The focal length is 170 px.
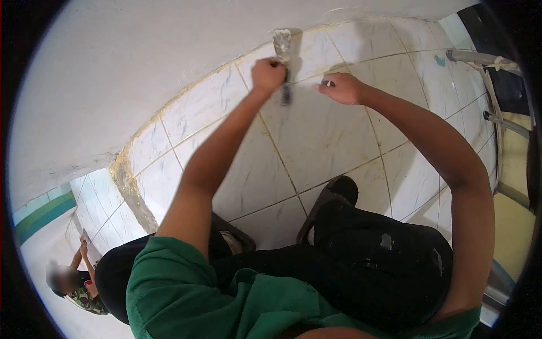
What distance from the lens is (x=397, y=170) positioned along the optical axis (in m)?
0.49

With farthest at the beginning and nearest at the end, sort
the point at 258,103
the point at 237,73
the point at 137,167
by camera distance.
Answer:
the point at 137,167, the point at 237,73, the point at 258,103

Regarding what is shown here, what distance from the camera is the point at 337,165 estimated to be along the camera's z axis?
0.49 m

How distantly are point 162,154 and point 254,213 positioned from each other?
0.36 m

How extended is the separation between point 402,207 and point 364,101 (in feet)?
1.57

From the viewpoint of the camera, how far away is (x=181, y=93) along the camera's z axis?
438 mm

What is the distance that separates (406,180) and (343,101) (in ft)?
1.42

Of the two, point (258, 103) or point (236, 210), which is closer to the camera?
point (258, 103)

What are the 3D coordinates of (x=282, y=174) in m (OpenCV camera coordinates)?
(0.021, 0.011, 0.498)

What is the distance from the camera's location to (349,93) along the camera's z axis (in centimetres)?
28.8

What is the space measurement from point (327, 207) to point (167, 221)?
0.42m

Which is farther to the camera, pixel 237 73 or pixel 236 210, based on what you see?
pixel 236 210

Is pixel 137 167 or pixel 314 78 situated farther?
pixel 137 167

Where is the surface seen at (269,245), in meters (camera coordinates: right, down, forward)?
(-0.017, 0.252, 0.543)

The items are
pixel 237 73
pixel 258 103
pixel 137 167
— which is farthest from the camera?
pixel 137 167

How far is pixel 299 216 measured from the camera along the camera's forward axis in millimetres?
521

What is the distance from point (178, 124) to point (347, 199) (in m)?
0.56

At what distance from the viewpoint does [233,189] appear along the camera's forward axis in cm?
51.2

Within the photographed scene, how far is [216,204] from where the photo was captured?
0.53 m

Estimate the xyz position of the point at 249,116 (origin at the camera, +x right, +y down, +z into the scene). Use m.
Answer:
(-0.049, -0.106, 0.326)

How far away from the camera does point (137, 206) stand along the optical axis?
1.785ft

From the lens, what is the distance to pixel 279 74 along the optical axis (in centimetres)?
32.7

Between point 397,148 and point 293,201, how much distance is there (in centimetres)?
39.4
